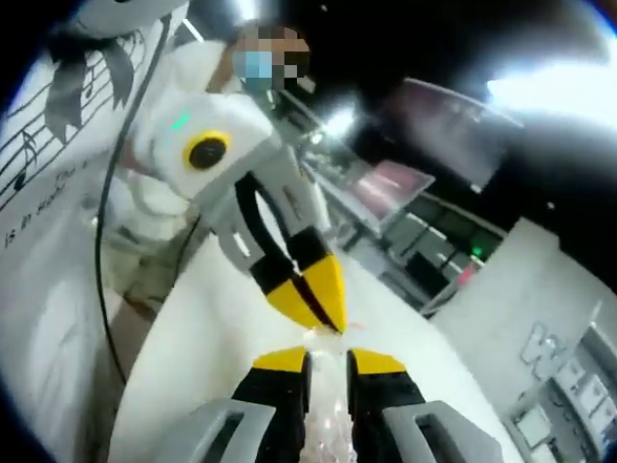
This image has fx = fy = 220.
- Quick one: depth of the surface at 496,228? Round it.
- About 280 cm.
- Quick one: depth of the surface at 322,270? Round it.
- About 16 cm.
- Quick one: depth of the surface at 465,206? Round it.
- About 338 cm.
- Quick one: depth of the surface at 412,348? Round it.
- About 50 cm.
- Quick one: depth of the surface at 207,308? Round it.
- About 17 cm.
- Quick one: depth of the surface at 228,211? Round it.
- About 17 cm.
